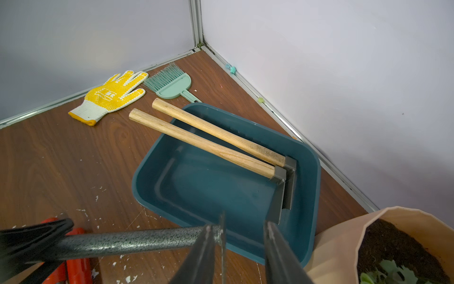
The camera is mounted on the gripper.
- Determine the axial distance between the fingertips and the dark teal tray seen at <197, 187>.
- The dark teal tray seen at <197, 187> is 23.2 centimeters ahead.
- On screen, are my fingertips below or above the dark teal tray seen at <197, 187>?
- In the shot, the fingertips are below the dark teal tray seen at <197, 187>.
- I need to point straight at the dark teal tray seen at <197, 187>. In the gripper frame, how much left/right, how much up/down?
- In the end effector's frame, pointing the fingers straight at the dark teal tray seen at <197, 187> calls for a shift of 9.5 centimeters left and 16.8 centimeters down.
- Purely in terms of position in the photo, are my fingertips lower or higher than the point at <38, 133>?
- The fingertips are lower in the photo.
